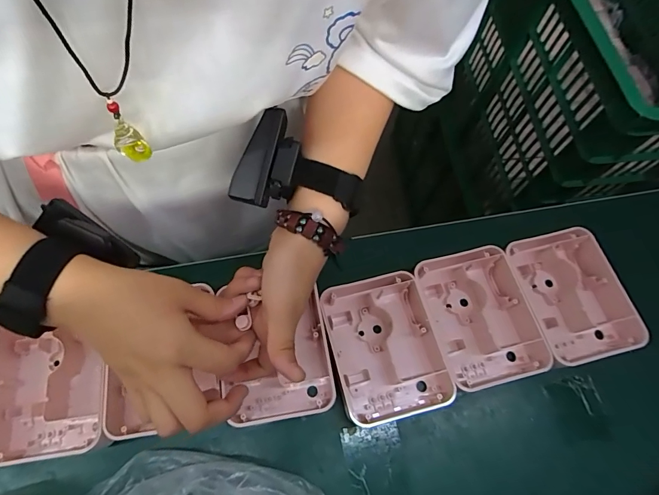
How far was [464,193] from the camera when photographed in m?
0.860

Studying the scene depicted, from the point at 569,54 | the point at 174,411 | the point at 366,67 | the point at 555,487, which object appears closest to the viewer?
the point at 174,411

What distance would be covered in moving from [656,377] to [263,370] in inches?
17.73

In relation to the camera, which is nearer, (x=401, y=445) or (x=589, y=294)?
(x=401, y=445)

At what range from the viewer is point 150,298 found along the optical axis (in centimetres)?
24.6

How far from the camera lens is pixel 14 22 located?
155 millimetres

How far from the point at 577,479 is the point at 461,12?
400 millimetres

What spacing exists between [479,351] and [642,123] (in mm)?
310

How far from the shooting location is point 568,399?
39.5 cm

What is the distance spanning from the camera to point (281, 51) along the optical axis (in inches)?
7.59

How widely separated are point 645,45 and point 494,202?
1.714ft

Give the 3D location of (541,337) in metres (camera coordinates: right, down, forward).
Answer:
(0.201, 0.086, 0.380)

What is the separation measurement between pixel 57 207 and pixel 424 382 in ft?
1.144

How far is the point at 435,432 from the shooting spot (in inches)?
14.85

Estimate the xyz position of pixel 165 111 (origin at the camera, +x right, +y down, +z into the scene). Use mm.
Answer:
(-98, -81, 229)

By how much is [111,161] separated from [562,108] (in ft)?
1.891

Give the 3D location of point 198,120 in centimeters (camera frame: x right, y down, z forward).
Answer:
(-7.9, -7.7, 23.4)

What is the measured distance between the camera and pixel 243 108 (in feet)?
0.739

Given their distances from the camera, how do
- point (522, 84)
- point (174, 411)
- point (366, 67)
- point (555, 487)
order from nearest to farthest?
point (174, 411) < point (366, 67) < point (555, 487) < point (522, 84)

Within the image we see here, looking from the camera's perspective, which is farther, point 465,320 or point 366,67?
point 465,320

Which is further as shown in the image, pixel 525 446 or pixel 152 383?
pixel 525 446

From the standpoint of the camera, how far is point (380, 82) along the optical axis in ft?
0.931

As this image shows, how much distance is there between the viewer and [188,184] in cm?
33.6
